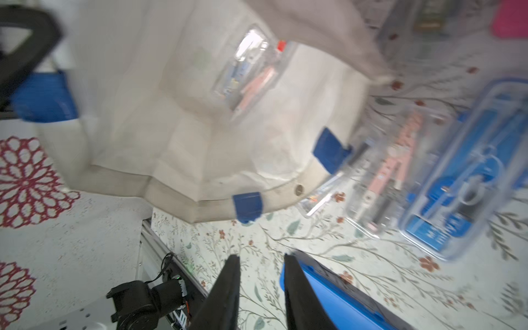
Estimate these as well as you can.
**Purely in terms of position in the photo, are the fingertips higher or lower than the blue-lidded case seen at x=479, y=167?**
Lower

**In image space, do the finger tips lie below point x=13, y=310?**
No

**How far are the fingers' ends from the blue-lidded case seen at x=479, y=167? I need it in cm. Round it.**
Around 21 cm

